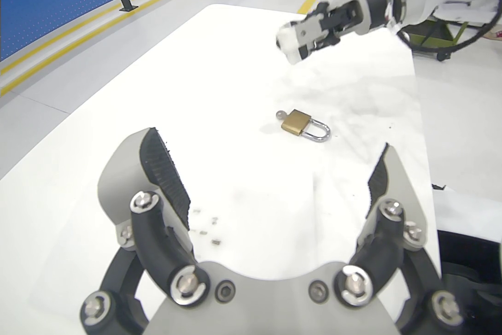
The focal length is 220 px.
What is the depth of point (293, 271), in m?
0.231
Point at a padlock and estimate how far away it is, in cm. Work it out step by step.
Position in the image: (295, 121)
Opposite edges: (276, 114), (330, 136)
Apparent span = √((330 − 276)² + (136 − 114)²) = 58 px
Actual span ≈ 9.7 cm
Distance = focal length × actual span ÷ apparent span = 220 × 9.7 ÷ 58 = 36.8 cm
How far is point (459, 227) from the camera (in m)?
0.504
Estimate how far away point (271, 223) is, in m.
0.262
